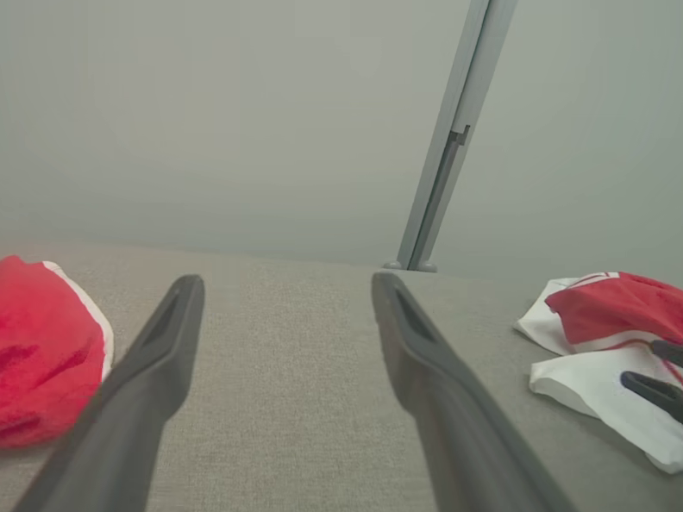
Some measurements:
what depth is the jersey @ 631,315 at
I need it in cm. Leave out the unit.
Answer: 33.0
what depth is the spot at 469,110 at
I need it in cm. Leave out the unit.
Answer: 72.0
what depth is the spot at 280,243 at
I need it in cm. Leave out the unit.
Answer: 74.2
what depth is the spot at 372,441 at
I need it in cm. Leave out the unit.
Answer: 24.9
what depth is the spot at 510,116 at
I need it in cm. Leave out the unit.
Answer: 73.6
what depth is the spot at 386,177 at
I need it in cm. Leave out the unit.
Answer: 73.1
